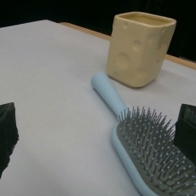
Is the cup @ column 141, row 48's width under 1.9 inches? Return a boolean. false
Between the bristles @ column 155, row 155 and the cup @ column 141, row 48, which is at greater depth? the cup
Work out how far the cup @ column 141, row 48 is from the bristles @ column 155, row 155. approx. 17.0 centimeters
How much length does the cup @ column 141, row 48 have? approx. 13.9 centimeters
